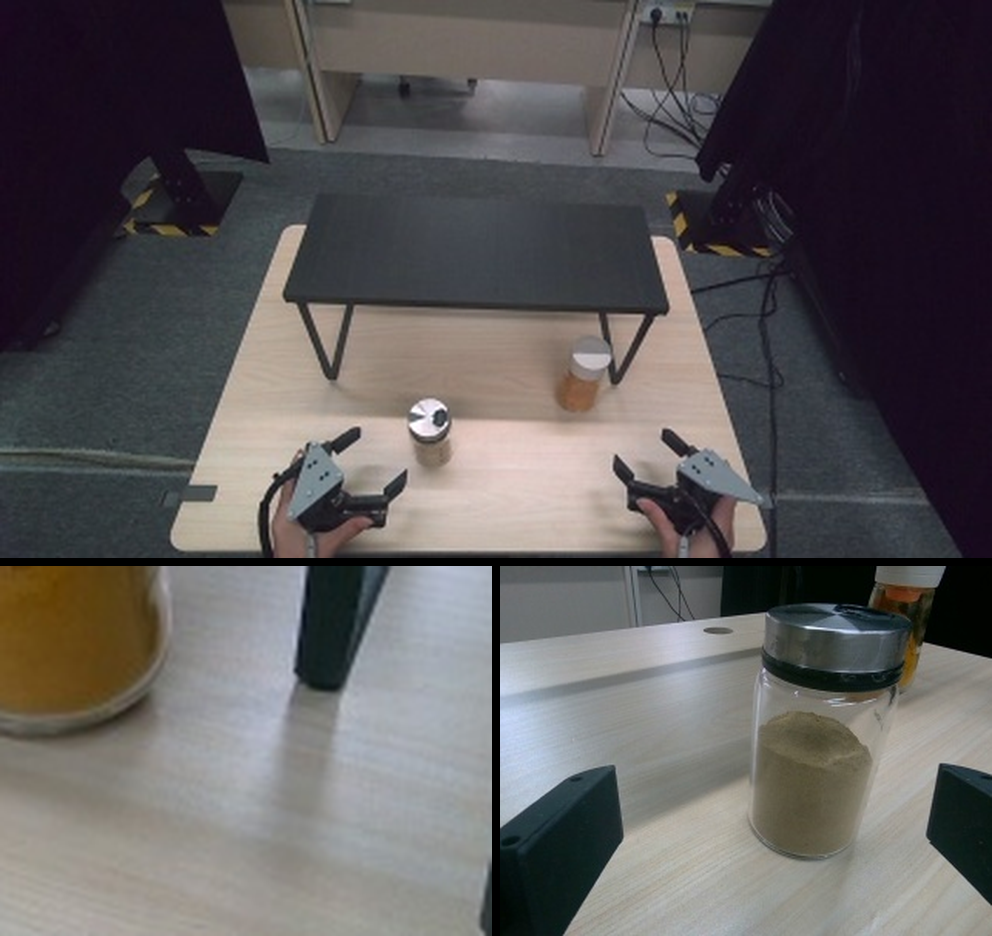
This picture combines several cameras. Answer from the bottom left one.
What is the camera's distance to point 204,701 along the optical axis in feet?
0.490

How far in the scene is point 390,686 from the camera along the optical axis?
0.517 ft

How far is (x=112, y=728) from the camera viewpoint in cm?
14.1

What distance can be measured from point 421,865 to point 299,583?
0.083 meters

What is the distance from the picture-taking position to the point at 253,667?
159 mm

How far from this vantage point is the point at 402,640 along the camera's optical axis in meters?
0.170

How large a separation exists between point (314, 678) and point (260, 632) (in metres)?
0.021

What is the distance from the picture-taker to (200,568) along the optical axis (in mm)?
189

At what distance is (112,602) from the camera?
0.425 feet

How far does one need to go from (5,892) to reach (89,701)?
0.037 metres

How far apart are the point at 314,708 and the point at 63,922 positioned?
0.205 feet

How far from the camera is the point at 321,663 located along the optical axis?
5.98 inches

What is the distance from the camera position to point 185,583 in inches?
7.23

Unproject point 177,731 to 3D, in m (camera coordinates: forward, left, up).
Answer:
(0.142, 0.012, 0.003)

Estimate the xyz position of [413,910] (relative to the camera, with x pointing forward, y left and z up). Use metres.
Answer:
(0.117, -0.021, -0.021)

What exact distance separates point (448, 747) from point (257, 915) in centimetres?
4.9

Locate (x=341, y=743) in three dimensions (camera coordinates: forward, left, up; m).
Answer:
(0.144, -0.015, 0.001)
